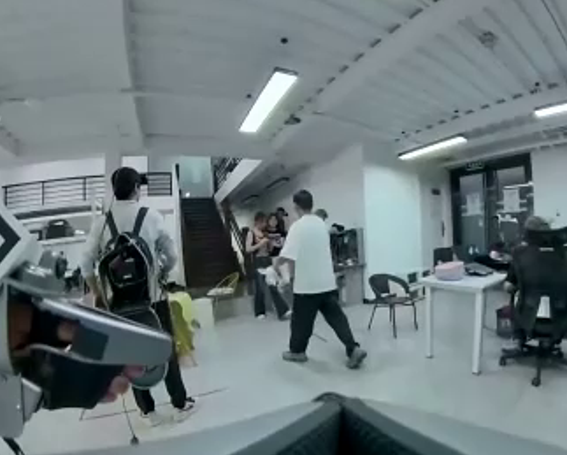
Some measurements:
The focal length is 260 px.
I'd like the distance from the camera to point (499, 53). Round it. 1.8 m
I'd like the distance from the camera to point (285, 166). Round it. 5.7 m
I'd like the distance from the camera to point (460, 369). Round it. 1.6 m
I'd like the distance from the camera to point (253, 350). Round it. 2.7 m
